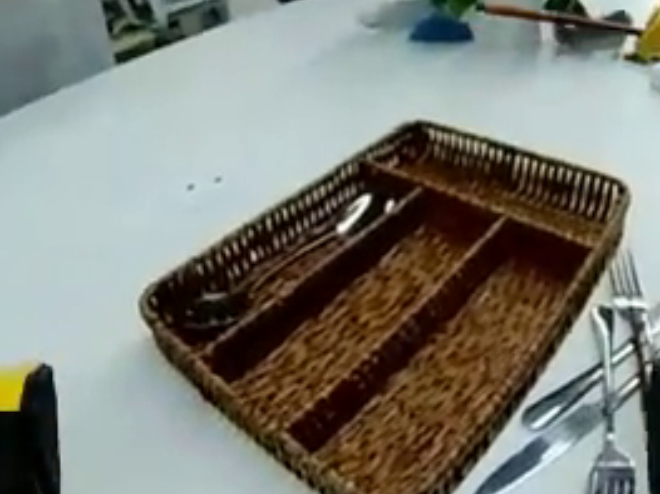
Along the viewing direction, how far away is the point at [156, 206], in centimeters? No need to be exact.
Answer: 58
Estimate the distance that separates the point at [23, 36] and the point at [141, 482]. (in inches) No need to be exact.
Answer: 40
